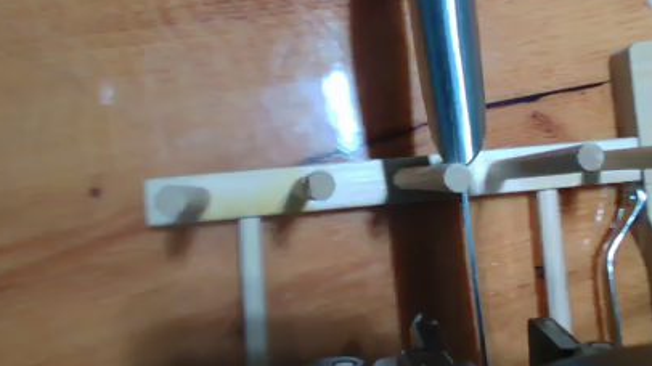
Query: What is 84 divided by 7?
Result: It's 12
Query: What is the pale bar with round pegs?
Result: It is a wooden peg rack.
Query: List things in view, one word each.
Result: Rack, pegs, table, metalware
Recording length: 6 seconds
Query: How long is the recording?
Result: The recording is 6 seconds long.
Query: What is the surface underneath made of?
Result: The surface is made of wood.
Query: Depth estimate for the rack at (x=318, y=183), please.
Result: 10.6 inches.
